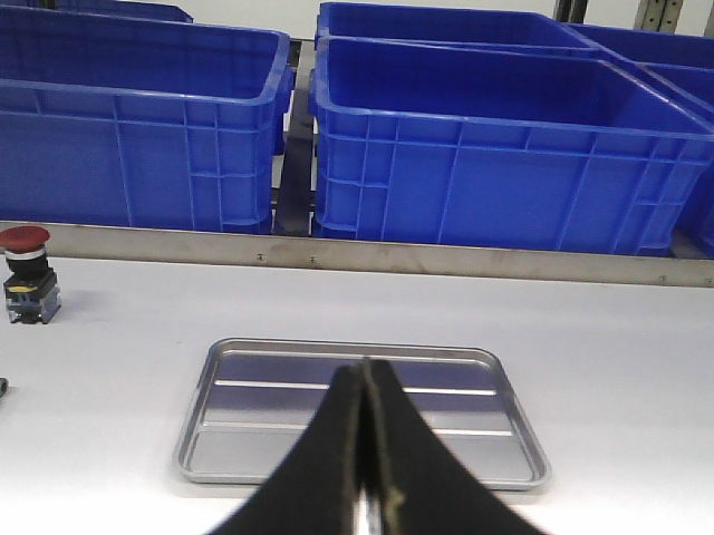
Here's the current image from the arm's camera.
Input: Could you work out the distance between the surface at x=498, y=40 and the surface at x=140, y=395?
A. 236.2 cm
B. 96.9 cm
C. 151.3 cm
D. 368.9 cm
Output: B
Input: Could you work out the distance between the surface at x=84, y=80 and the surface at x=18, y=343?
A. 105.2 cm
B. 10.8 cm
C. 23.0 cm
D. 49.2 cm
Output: D
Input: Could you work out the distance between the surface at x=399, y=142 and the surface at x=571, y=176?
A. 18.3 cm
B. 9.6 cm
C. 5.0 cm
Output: A
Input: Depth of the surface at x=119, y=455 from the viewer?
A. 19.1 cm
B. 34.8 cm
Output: B
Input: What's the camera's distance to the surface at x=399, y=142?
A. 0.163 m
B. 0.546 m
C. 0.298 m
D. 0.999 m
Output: B
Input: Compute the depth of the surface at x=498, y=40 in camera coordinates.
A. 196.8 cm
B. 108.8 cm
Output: B
